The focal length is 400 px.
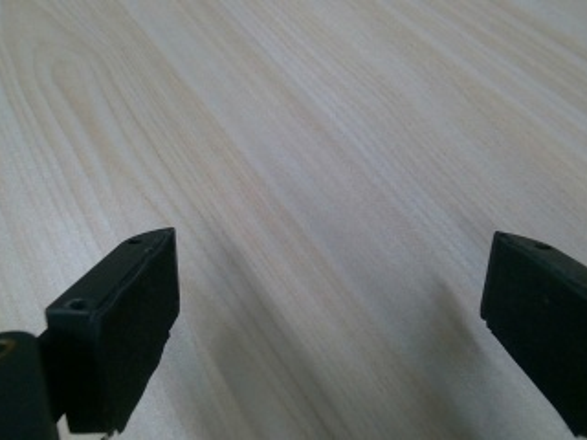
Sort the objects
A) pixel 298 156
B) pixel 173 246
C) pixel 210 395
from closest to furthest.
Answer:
pixel 173 246 → pixel 210 395 → pixel 298 156

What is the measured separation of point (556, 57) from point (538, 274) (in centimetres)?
11.3

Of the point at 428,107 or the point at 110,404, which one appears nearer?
the point at 110,404

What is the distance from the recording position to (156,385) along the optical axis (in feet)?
0.374

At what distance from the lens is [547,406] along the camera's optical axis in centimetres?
10.9

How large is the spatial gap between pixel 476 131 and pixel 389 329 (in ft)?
0.247

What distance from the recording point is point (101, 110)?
147 mm

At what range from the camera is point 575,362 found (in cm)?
6.7

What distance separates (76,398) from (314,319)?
0.224 ft

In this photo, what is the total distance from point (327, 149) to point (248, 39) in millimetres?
58

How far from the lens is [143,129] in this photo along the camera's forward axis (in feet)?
0.470

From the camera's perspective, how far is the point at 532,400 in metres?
0.110

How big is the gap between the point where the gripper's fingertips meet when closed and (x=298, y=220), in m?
0.020

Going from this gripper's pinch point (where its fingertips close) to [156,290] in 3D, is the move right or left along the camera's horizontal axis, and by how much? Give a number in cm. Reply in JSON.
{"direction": "left", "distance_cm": 3.7}

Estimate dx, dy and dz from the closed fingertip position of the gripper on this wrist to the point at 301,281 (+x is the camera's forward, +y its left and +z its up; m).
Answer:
(0.011, 0.006, -0.010)

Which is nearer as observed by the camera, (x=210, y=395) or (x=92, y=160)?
(x=210, y=395)

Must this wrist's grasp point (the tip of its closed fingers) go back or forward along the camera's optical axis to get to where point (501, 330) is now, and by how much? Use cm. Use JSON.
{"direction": "back", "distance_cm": 2.6}

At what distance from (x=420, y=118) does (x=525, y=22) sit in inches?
2.41

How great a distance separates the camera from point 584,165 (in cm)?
13.3

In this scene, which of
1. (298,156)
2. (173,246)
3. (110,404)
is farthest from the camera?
(298,156)

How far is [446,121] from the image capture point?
140 mm

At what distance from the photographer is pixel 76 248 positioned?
0.129 m

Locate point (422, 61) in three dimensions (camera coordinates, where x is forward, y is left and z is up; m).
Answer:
(0.149, -0.048, 0.059)

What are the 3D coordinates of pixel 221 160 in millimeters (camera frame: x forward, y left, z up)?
(138, 25, 21)

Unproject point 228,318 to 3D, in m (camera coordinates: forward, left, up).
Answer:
(0.120, 0.020, -0.030)

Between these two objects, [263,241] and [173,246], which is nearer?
[173,246]

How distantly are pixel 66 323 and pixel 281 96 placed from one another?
0.357 ft
